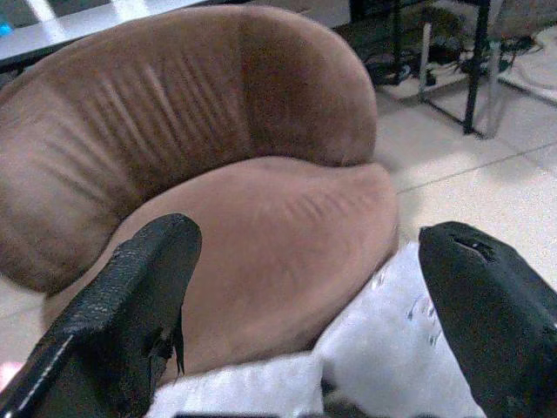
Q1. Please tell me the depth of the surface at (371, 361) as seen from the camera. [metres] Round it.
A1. ~0.51m

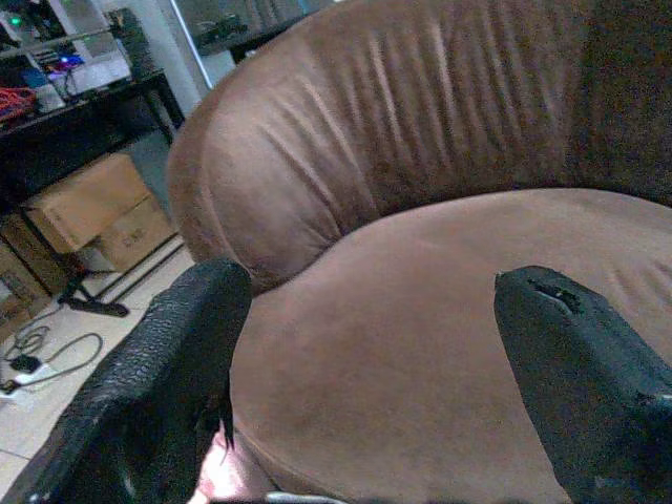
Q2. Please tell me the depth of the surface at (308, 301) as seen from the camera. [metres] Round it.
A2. ~0.58m

